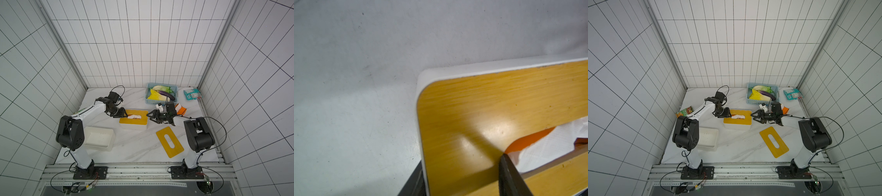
Is the gripper currently to the right of the yellow wood-grain lid at [484, 103], so that it must move left? (Y/N)
=> N
in gripper frame, up/down to the yellow wood-grain lid at [484, 103]?
=> 5.0cm up
